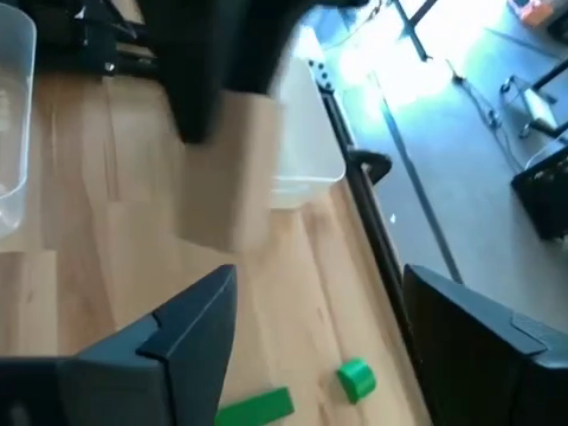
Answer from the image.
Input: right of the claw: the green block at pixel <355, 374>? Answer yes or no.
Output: Yes
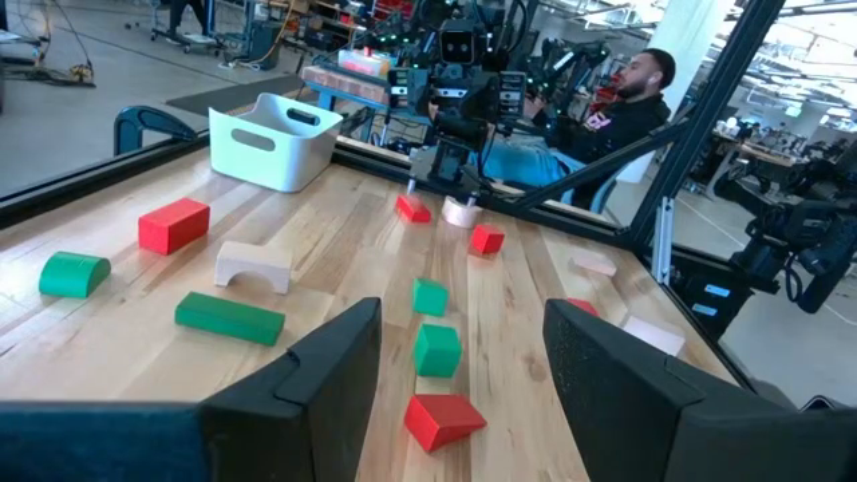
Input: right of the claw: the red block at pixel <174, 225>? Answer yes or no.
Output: No
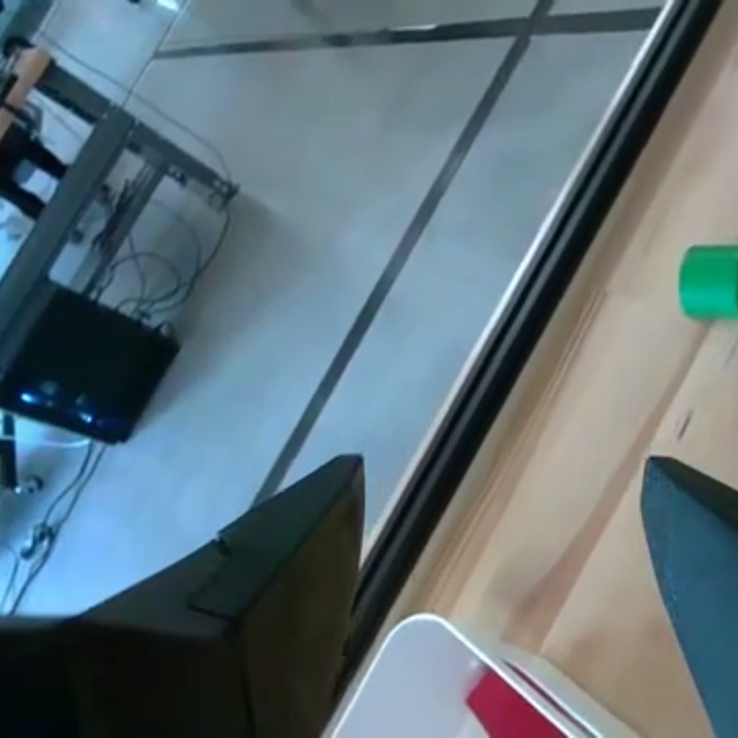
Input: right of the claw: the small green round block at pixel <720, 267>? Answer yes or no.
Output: Yes
